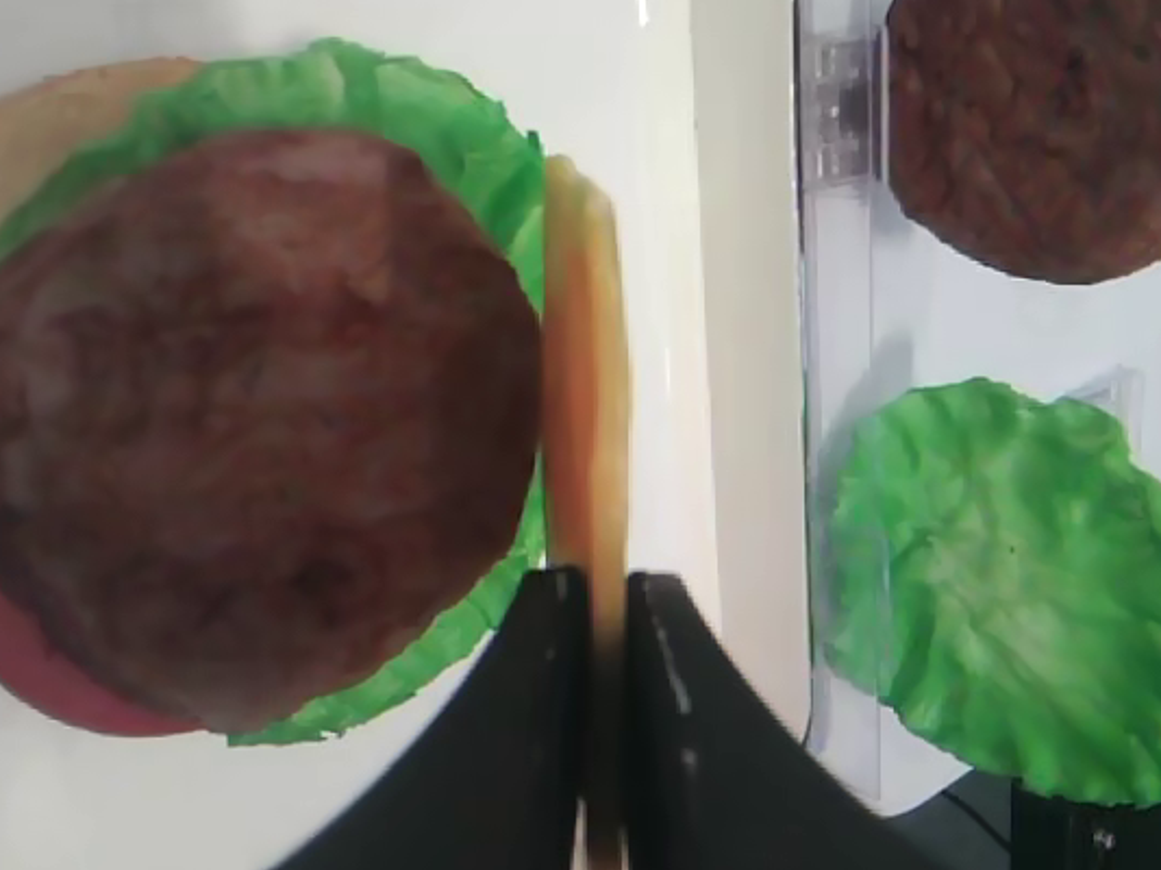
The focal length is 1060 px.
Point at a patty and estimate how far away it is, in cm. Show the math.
Position in the image: (242, 401)
Edge pixels: (20, 605), (479, 229)
Apparent span = sqrt((479 - 20)**2 + (605 - 229)**2) = 593 px
True span ~ 8.7 cm
Distance = focal length * true span / apparent span = 1060 * 8.7 / 593 = 15.6 cm
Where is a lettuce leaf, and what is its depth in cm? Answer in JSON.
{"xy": [1064, 636], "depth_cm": 27.7}
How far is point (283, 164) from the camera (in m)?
0.157
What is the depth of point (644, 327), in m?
0.256
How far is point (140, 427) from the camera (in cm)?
14.9
